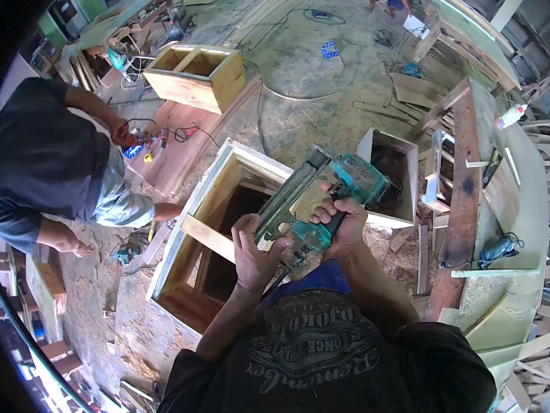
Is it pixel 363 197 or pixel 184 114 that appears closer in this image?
pixel 363 197

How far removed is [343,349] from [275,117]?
1563 millimetres

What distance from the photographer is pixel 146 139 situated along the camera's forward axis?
4.390 ft

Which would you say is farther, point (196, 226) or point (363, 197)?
point (196, 226)

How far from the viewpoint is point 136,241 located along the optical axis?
1.445 metres

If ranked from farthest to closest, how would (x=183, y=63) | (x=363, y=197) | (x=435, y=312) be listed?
1. (x=183, y=63)
2. (x=435, y=312)
3. (x=363, y=197)

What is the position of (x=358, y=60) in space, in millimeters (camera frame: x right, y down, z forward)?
(785, -1482, 1612)

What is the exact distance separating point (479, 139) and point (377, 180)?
3.026ft

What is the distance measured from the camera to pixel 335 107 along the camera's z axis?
5.028 ft

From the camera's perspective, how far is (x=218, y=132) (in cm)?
147.7

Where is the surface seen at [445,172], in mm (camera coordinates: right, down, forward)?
(947, -199, 885)

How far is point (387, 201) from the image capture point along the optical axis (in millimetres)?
1395

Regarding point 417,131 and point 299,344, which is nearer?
point 299,344

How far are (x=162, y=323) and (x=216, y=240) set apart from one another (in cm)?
124.3

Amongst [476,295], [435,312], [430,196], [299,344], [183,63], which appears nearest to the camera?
[299,344]

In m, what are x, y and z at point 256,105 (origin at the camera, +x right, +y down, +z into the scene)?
(-0.171, -0.812, 1.560)

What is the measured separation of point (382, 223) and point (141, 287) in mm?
1856

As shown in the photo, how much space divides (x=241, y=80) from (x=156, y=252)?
1.387m

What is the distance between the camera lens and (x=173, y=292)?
0.832 metres

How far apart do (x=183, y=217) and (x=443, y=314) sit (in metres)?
1.021

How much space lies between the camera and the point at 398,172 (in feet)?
4.391

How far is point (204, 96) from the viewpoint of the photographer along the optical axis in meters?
1.228

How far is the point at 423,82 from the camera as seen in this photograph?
4.669 feet
